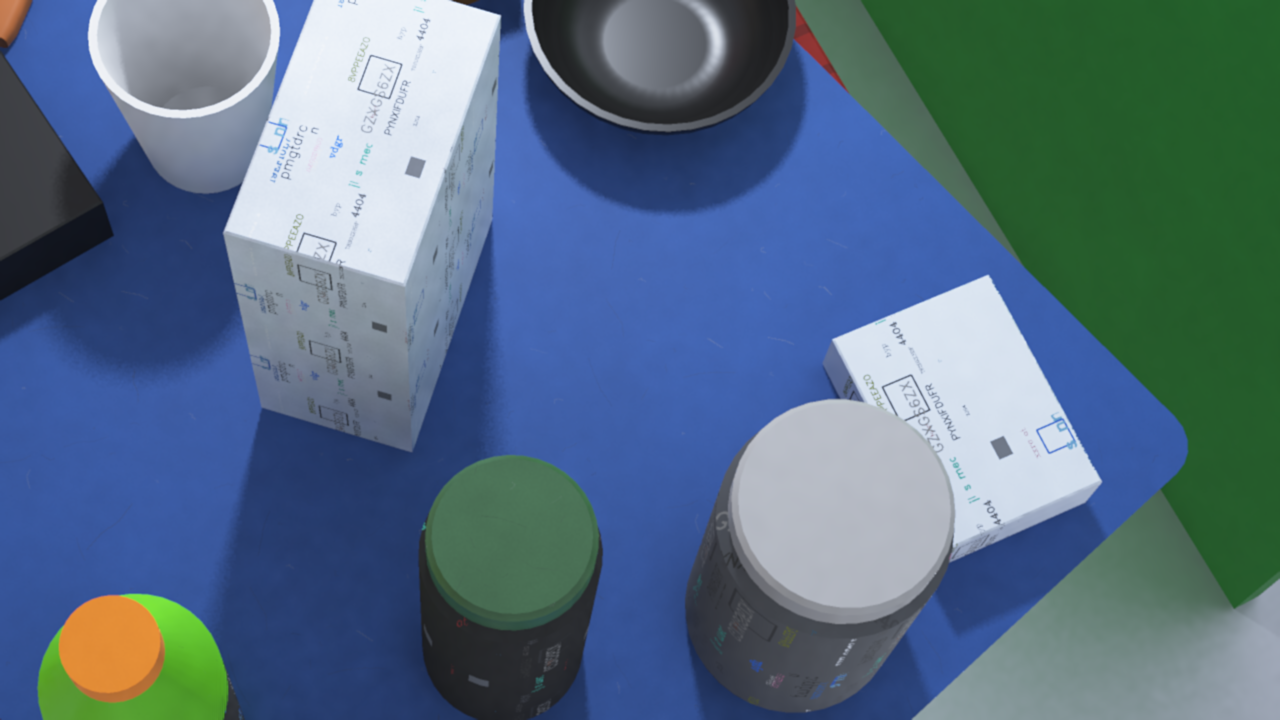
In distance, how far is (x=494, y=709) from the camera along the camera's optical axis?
2.813 feet

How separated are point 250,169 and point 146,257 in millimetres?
182

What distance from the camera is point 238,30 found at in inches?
36.32

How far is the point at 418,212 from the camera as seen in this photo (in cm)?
77.2

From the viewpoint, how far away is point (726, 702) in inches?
35.21

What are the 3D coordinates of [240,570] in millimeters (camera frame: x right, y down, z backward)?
(-151, 80, -898)

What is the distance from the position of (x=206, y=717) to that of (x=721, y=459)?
9.96 inches

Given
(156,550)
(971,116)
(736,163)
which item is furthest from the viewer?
(971,116)

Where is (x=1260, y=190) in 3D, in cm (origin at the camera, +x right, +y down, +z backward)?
(35.0, -9.5, -133.9)

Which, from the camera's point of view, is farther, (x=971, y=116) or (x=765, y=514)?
(x=971, y=116)

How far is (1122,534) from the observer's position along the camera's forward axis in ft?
5.328

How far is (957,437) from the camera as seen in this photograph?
2.984 feet

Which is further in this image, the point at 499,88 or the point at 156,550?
the point at 499,88

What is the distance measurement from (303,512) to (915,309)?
0.818 ft

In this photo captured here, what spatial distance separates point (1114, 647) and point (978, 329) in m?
0.724

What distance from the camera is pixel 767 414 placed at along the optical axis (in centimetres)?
93.7

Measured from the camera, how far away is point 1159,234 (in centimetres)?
147.6

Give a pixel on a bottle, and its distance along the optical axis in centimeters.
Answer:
[135,665], 71.3 centimeters
